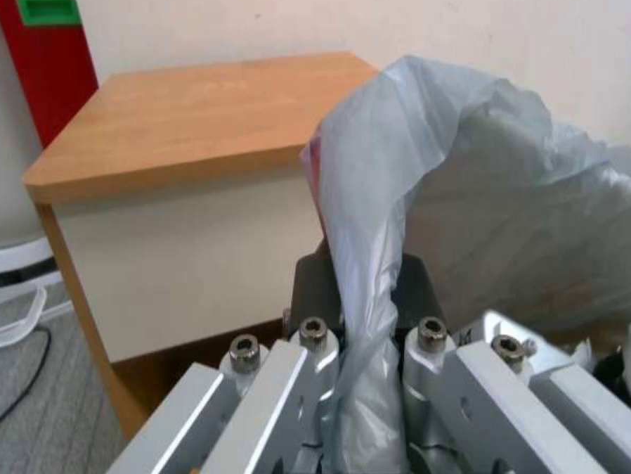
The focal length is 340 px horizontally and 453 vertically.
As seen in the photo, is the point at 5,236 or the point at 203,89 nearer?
the point at 203,89

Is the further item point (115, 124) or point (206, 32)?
point (206, 32)

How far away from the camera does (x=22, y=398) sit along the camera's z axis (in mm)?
678

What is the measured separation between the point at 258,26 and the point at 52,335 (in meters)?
0.698

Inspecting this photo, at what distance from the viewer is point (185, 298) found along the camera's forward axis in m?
0.356

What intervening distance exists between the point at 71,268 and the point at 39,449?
475 mm

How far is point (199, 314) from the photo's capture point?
369mm

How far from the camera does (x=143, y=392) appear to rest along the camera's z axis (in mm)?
460

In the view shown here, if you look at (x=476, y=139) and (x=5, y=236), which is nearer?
(x=476, y=139)

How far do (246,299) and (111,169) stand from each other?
6.34 inches

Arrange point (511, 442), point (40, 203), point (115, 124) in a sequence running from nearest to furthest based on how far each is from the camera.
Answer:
1. point (511, 442)
2. point (40, 203)
3. point (115, 124)

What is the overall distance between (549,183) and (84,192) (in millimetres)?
314

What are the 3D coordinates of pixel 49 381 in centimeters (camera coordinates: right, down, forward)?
(-54.4, 22.2, 70.4)

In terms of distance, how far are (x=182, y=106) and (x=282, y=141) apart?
6.42 inches

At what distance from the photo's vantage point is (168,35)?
570 mm

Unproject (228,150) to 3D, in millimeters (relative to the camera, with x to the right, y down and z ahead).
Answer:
(-77, -57, 306)

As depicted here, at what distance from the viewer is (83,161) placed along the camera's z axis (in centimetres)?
29.9

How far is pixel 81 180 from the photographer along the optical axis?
27.5 cm

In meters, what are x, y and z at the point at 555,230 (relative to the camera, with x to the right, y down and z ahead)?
(0.105, -0.002, 0.148)

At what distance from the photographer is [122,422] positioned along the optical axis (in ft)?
1.321

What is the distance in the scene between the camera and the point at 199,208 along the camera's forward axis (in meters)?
0.320

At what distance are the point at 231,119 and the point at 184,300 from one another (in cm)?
15.0

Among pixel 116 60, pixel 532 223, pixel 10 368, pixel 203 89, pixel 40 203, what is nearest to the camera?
pixel 532 223
